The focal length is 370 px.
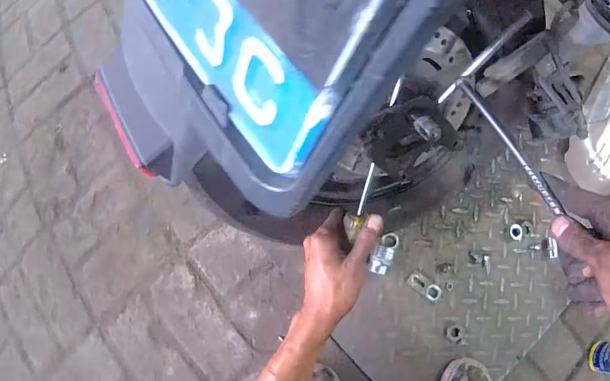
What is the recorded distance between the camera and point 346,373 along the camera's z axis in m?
0.532

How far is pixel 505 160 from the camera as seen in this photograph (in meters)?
0.615

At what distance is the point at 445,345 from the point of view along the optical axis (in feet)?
1.767

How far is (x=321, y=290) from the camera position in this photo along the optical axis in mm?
393

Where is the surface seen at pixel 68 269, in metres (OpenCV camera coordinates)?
(-0.447, 0.137, 0.580)

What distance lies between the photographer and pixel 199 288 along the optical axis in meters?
0.576

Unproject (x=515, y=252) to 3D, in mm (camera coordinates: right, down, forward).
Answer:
(370, 111, 579)

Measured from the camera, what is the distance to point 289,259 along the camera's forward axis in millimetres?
583

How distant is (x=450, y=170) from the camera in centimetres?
49.1

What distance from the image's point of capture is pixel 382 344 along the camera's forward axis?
1.785 ft

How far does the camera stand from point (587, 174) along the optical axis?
55.8cm
